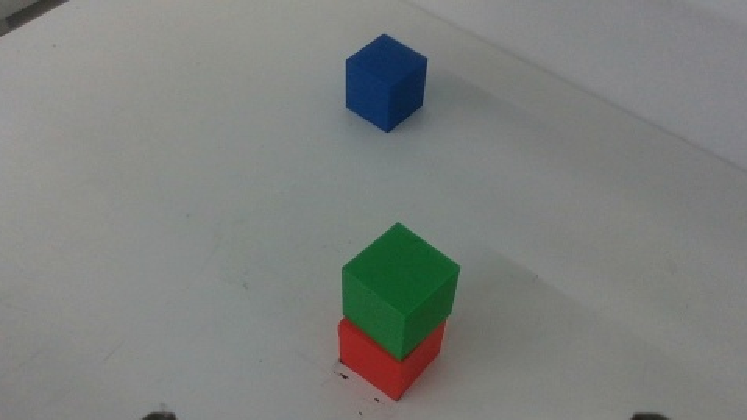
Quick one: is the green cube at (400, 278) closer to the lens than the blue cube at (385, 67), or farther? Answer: closer
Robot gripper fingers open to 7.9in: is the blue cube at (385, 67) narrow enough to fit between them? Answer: yes
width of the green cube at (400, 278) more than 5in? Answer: no
